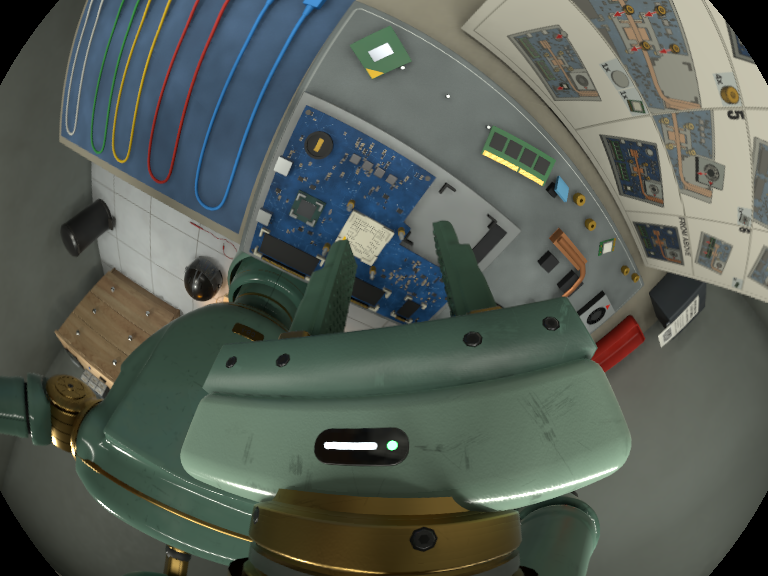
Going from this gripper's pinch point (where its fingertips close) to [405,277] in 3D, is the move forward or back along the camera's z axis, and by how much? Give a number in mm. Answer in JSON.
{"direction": "forward", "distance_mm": 132}

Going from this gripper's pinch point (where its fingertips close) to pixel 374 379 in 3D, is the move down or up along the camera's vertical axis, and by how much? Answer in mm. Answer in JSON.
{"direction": "down", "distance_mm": 46}

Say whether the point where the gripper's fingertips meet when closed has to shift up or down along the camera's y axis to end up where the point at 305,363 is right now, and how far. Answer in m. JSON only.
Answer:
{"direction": "down", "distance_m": 0.045}

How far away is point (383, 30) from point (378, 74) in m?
0.041

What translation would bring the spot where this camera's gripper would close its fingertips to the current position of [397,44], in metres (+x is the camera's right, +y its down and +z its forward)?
(0.006, -0.171, -0.005)

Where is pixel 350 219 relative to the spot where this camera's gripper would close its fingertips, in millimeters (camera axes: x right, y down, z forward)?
(-36, -39, 86)

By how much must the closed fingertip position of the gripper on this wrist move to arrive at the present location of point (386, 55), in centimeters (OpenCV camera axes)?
(-0.3, -16.3, 0.2)

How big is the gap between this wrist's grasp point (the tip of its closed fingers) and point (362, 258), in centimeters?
11.7

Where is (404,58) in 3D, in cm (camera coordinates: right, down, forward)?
(1.7, -18.7, 15.5)

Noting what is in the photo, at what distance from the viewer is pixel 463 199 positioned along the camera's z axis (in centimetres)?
22.9

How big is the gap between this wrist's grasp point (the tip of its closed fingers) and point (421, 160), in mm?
107

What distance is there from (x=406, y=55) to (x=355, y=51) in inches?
1.63

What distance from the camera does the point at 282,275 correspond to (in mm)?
612

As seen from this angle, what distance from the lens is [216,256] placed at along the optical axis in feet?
4.127

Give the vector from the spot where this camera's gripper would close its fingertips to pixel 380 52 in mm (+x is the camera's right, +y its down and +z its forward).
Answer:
(-8, -164, 0)

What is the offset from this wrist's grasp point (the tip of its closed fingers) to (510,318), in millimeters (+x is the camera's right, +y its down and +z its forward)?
(26, 33, -91)

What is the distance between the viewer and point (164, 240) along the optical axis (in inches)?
46.62

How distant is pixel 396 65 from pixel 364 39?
36 millimetres

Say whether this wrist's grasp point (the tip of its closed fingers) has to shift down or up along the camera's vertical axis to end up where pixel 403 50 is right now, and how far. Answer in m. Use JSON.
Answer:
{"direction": "up", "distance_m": 0.167}

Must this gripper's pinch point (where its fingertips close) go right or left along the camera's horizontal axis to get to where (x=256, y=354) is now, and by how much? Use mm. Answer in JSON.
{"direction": "left", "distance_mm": 44}
